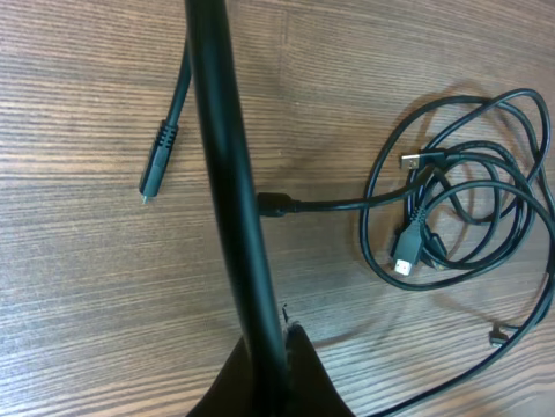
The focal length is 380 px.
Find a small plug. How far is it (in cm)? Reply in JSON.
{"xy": [153, 174], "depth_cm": 20.1}
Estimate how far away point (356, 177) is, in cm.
26.5
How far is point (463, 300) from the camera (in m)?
0.348
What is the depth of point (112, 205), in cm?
19.8
